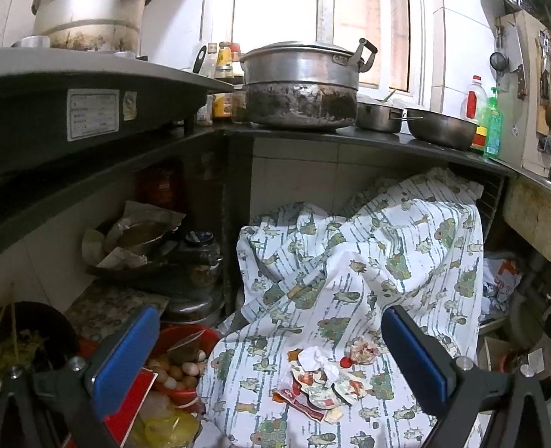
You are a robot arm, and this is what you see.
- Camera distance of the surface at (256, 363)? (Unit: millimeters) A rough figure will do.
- It's roughly 517 mm from the lens.
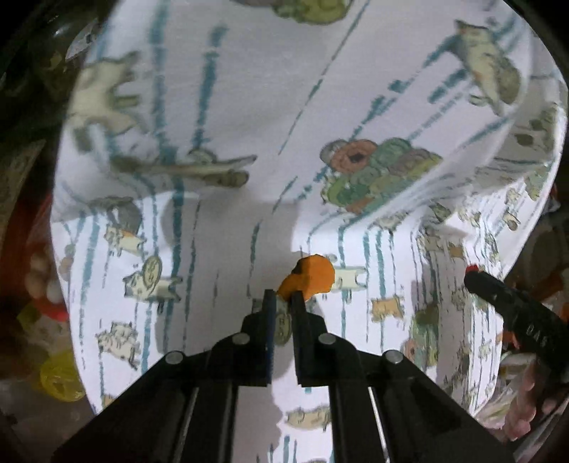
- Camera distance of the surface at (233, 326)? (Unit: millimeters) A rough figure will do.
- It's roughly 170 mm from the lens.
